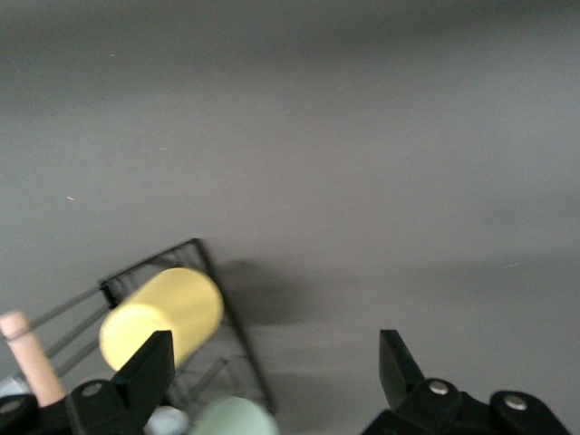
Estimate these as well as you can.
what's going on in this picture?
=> a dark wire rack holding a yellow cylindrical item and some other pale items sits on a plain grey surface, with black gripper fingers at the bottom edge.
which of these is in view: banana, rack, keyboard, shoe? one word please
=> rack
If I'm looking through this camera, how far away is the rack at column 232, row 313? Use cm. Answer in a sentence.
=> Seen from the camera, the rack at column 232, row 313 lies at a depth of 39.9 centimeters.
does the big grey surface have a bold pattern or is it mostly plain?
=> it's mostly plain grey with a few tiny light specks.
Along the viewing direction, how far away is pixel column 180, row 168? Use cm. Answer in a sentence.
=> In camera coordinates, pixel column 180, row 168 has a depth of 37.6 centimeters.
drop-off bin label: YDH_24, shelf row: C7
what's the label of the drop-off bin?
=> it's YDH_24
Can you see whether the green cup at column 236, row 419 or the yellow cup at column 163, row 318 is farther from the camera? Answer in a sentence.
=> Comparing the yellow cup at column 163, row 318 and the green cup at column 236, row 419, the more distant object is the green cup.
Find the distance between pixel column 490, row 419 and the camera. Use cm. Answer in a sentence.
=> The z-distance from the camera to pixel column 490, row 419 is 9.7 centimeters.
